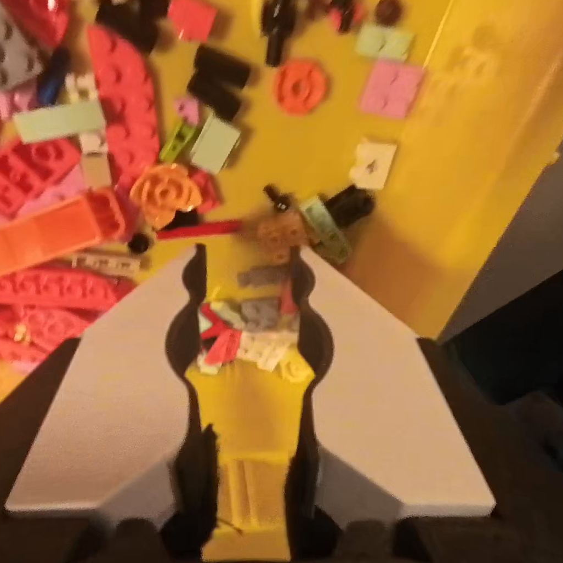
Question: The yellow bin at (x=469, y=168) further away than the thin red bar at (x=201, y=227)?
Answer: no

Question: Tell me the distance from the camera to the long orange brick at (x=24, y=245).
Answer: Around 14.1 cm.

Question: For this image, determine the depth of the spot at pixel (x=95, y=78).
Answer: 12.6 cm.

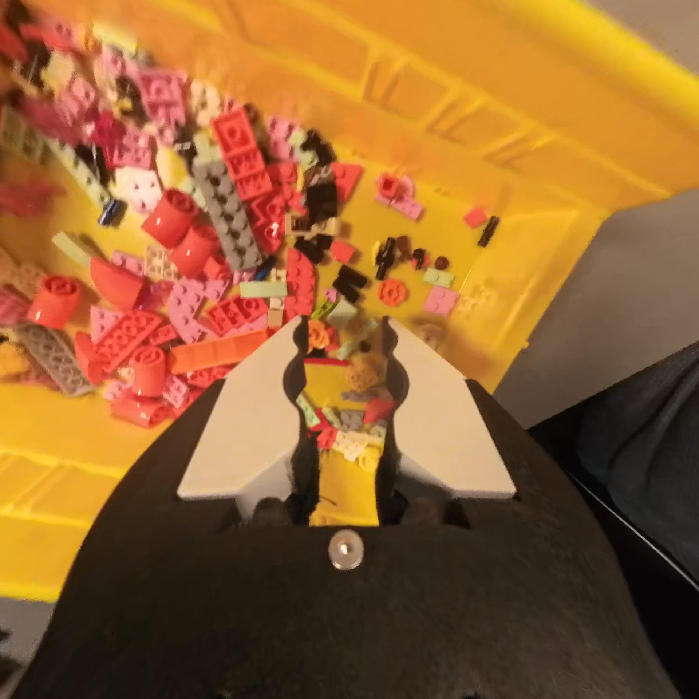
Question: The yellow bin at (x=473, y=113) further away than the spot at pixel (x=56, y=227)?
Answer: no

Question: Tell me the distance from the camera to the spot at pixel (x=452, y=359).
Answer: Around 16.9 cm.

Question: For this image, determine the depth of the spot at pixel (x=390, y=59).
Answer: 7.7 cm.

